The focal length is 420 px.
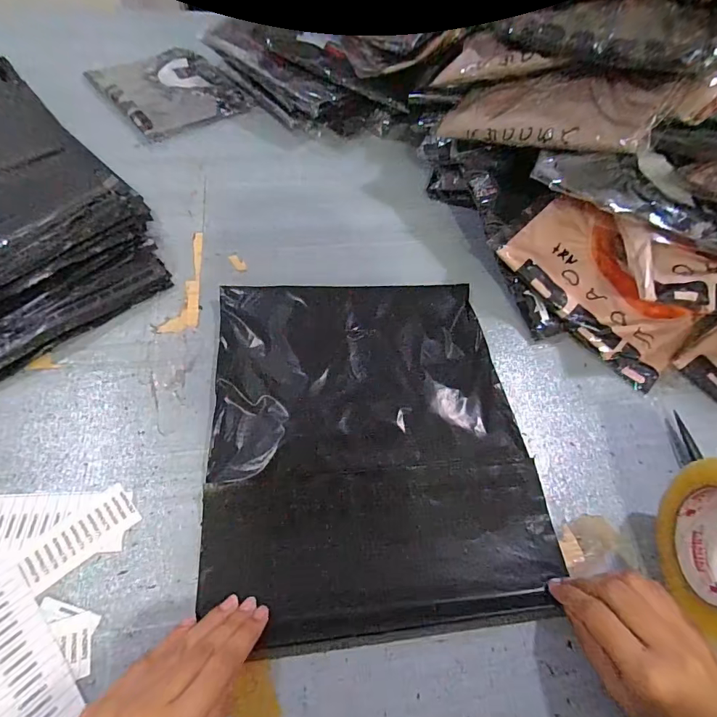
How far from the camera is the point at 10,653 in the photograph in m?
0.275

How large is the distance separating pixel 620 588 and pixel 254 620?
0.802 feet

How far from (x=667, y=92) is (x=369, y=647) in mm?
526

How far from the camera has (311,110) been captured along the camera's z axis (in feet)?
2.053

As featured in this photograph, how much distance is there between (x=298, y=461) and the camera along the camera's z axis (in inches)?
13.79

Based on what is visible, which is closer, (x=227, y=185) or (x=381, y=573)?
(x=381, y=573)

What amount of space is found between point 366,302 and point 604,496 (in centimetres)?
28.1

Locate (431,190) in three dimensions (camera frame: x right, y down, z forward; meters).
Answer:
(0.102, -0.234, 0.589)

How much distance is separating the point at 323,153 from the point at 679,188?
0.449 metres

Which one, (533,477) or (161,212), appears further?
(161,212)

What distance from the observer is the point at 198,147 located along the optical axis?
604 mm

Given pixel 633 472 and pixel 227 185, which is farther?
pixel 227 185

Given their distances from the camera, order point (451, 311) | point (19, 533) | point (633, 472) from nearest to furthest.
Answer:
point (19, 533) → point (633, 472) → point (451, 311)

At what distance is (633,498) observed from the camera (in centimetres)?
36.8

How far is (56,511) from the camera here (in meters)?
0.326

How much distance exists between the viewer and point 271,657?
284 millimetres

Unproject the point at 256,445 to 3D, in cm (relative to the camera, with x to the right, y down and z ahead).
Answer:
(-8.5, 7.3, 35.3)

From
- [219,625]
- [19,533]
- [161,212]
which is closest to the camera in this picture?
[219,625]

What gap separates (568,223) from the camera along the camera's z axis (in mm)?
471

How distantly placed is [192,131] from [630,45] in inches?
21.43

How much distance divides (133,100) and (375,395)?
0.594 metres

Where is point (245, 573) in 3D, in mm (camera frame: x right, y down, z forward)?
(-83, 158, 310)

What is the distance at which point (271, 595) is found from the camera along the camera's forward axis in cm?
30.3
